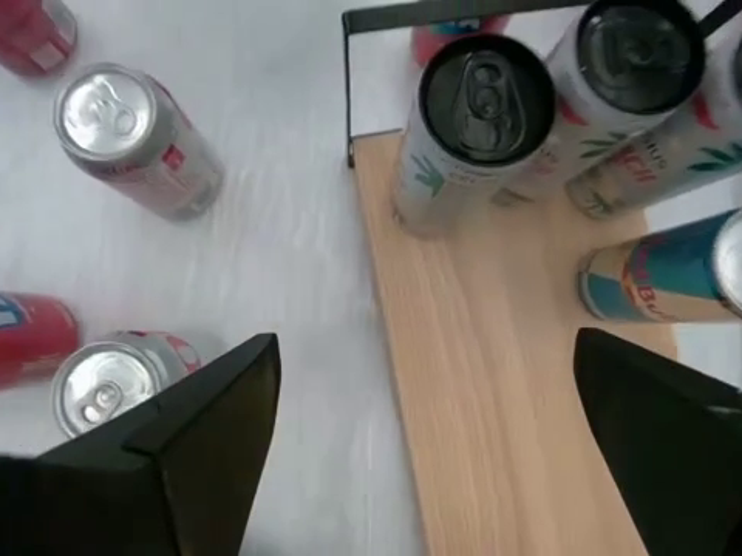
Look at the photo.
The physical width of the white canned beverage at pixel (x=130, y=139) comes out to 6 cm.
The actual length of the white canned beverage at pixel (x=130, y=139) is close to 12 cm.
